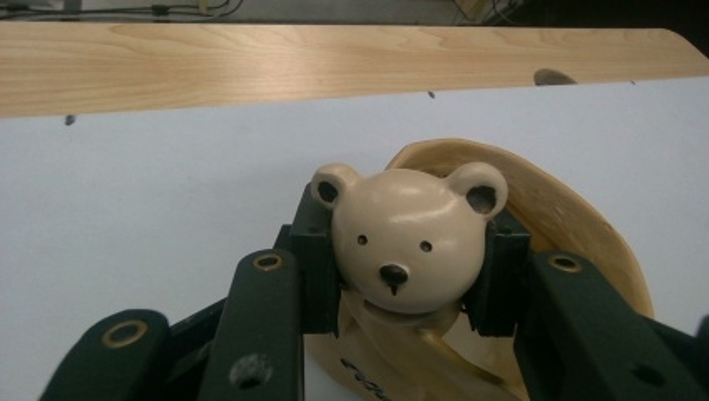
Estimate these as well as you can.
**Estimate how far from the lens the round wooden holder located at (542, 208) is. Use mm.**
Close to 91 millimetres.

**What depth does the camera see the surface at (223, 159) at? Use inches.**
Roughly 7.1 inches from the viewpoint.

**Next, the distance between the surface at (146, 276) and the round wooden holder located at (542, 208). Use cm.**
It comes to 14.4 centimetres.

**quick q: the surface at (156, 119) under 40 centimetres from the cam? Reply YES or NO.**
YES

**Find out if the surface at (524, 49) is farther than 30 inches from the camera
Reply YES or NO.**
NO

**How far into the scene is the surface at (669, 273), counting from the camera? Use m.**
Around 0.204 metres.

